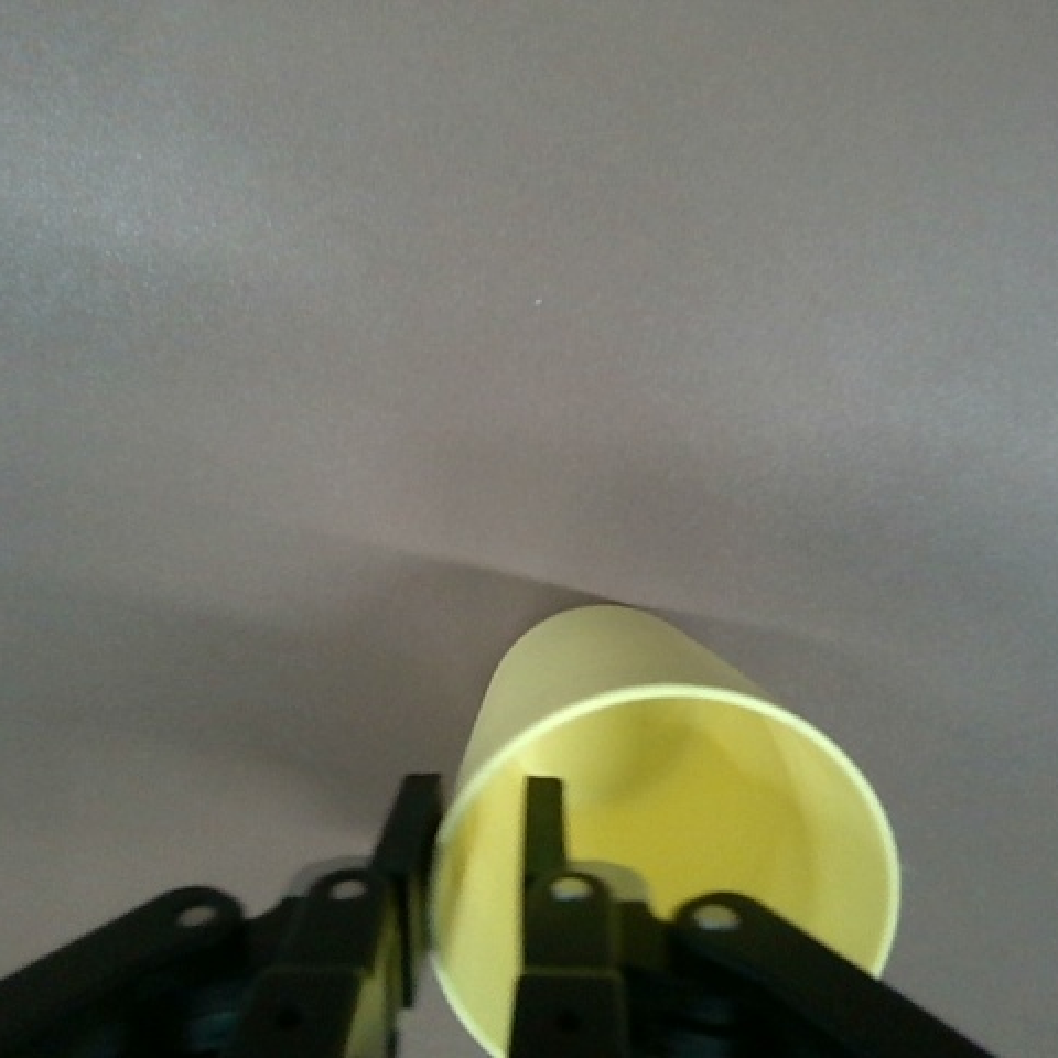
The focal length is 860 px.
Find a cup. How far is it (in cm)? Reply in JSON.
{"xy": [704, 805], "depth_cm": 19.5}
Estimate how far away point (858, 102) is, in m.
0.186
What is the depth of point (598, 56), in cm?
18.2
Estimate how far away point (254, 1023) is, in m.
0.086
